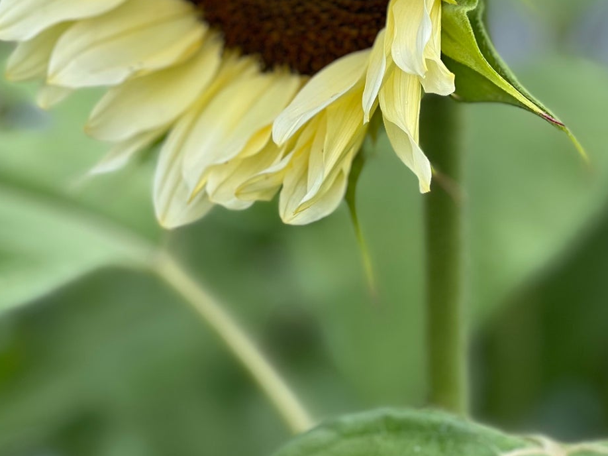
> How much is the width of the thick flower stem at (x=446, y=257)?
Approx. 1.0 cm
> Please report the distance between the lens and the thick flower stem at (x=446, y=257).
Approx. 53.5 cm
